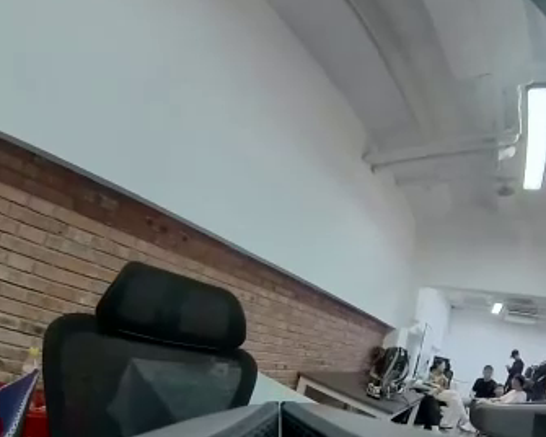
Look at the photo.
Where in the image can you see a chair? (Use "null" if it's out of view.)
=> (145,359)
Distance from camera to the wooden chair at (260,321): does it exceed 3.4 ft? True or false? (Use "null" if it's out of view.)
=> null
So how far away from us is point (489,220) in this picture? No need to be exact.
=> 9 ft
